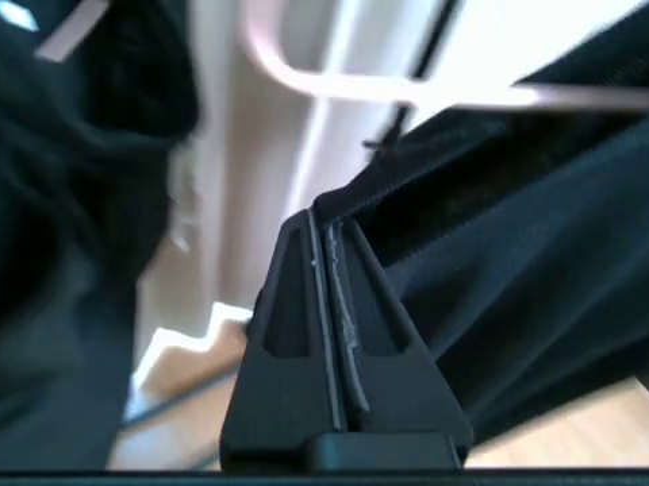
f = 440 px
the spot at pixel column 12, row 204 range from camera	17.8 cm
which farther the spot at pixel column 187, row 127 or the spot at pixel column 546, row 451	the spot at pixel column 546, row 451
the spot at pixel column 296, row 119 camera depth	68.7 cm
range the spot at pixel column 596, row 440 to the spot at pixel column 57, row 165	145.0 cm
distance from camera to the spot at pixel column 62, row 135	17.5 cm
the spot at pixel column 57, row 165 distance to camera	18.5 cm
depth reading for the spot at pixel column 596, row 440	122.4 cm
